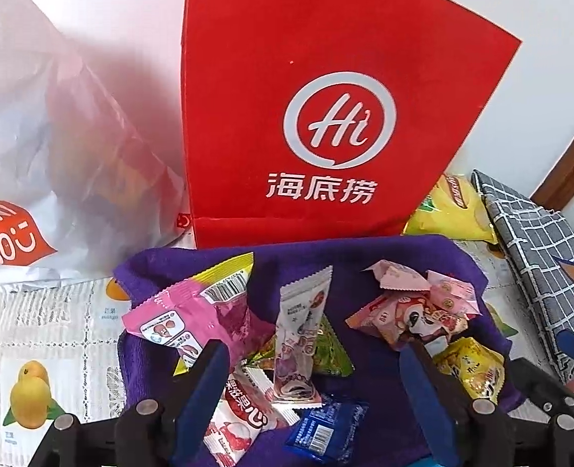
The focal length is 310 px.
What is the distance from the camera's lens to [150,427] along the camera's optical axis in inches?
2.47

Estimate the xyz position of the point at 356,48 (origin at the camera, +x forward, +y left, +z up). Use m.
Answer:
(0.168, -0.041, 0.119)

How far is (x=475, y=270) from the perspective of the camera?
0.32 meters

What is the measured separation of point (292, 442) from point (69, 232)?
0.752 feet

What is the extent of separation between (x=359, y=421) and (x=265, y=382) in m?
0.08

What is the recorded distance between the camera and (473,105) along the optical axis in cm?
20.0

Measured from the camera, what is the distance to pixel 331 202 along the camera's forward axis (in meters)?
0.28

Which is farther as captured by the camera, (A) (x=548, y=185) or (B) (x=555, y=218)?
(A) (x=548, y=185)

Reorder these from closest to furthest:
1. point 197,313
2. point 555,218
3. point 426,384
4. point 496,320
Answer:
point 426,384, point 197,313, point 496,320, point 555,218

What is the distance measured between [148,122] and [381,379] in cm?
34.5

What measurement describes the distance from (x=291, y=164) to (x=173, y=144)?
0.16 metres

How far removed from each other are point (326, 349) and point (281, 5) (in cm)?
23.9

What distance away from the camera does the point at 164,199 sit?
0.28 metres

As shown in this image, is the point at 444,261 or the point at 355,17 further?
the point at 444,261

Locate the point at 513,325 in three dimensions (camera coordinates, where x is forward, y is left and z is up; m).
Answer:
(0.299, -0.283, -0.110)

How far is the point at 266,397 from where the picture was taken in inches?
8.45

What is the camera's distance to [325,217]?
0.29 m

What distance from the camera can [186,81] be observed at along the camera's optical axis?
0.566ft

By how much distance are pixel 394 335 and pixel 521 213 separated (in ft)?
1.32

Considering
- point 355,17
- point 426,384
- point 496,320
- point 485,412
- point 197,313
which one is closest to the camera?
point 485,412

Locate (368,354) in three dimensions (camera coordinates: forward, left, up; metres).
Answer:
(0.258, -0.073, -0.109)

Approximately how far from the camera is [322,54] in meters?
0.17

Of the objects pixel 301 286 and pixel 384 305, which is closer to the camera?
pixel 301 286
